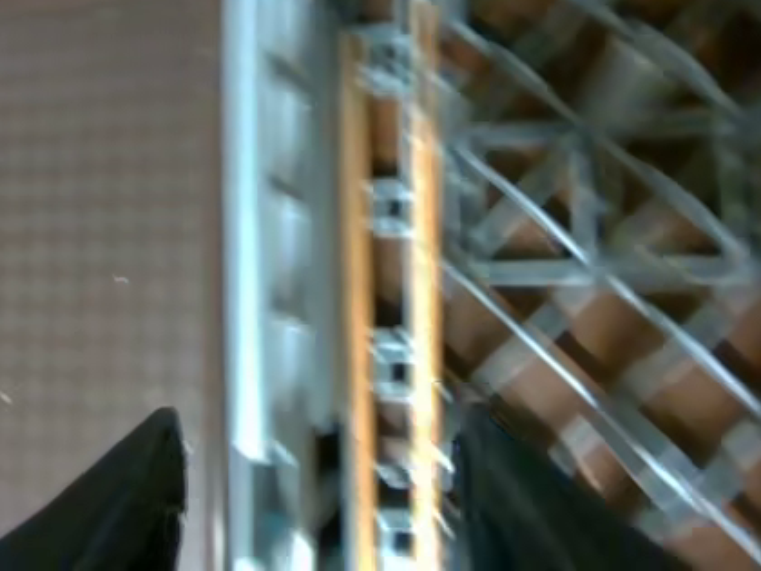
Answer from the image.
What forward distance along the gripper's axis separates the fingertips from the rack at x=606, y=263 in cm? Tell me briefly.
Around 12.6cm forward.

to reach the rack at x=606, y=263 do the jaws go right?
Yes.

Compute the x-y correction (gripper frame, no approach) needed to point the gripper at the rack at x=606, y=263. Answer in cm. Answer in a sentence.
It's 11.0cm right and 2.8cm down in the gripper's frame.

